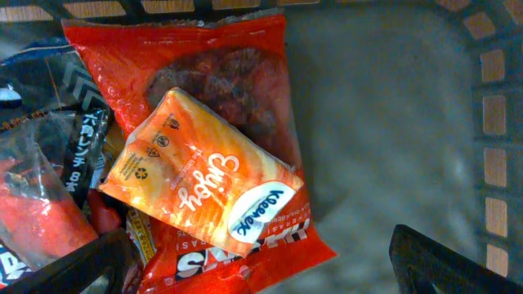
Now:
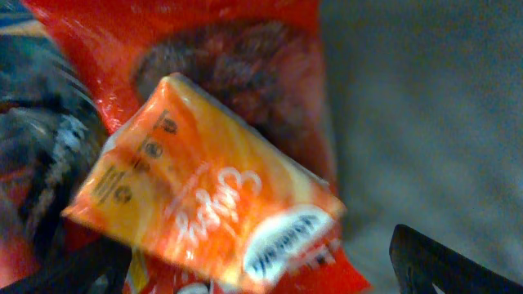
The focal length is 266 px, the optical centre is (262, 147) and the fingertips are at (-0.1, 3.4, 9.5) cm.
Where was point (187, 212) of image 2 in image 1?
[186, 187]
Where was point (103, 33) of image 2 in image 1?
[124, 60]
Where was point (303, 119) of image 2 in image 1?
[273, 120]
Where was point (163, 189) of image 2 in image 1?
[169, 169]
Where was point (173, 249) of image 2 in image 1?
[176, 215]
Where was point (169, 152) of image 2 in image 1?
[174, 143]
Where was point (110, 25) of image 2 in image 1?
[129, 54]
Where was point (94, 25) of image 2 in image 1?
[117, 55]
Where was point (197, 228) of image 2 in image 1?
[194, 199]
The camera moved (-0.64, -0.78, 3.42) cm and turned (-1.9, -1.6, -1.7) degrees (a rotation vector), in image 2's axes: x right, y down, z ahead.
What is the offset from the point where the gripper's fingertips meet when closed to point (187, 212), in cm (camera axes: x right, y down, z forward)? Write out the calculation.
Match in image 1: (186, 187)
Lens distortion: small
Without the rotation = (186, 187) rotated by (1.9, 1.6, 1.7) degrees = (193, 176)
Parallax in y = 176 - 212 = -36 px
Pixels from centre = 176 - 147 = 29 px
Depth = (focal length · move down - pixels from centre · move ahead) / parallax = (266 · (-0.78) - 29 · 3.42) / (-36) = (-207.48 - 99.18) / (-36) = -306.66 / (-36) = 8.5 cm
Right of the camera = (x - centre x) · depth / focal length = (187 - 262) · 8.5 / 266 = -2.4 cm
Down from the camera = (y - centre y) · depth / focal length = (212 - 147) · 8.5 / 266 = 2.1 cm
Offset = (right, down, depth) - fingertips = (-2.4, 2.1, 8.5) - (-0.1, 3.4, 9.5) = (-2.3, -1.3, -1.0) cm
If I closed now, would that point be between the fingertips? maybe
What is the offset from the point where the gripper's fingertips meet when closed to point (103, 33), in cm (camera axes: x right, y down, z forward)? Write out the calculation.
Match in image 1: (124, 60)
Lens distortion: small
Without the rotation = (124, 60) rotated by (1.9, 1.6, 1.7) degrees = (135, 47)
Parallax in x = 135 - 103 = 32 px
Pixels from centre = 135 - 262 = -127 px
Depth = (focal length · move right - pixels from centre · move ahead) / parallax = (266 · (-0.64) - (-127) · 3.42) / 32 = (-170.24 - (-434.34)) / 32 = 264.1 / 32 = 8.3 cm
Right of the camera = (x - centre x) · depth / focal length = (103 - 262) · 8.3 / 266 = -5.0 cm
Down from the camera = (y - centre y) · depth / focal length = (33 - 147) · 8.3 / 266 = -3.6 cm
Offset = (right, down, depth) - fingertips = (-5.0, -3.6, 8.3) - (-0.1, 3.4, 9.5) = (-4.9, -7.0, -1.2) cm
If I closed now, would that point be between the fingertips? no
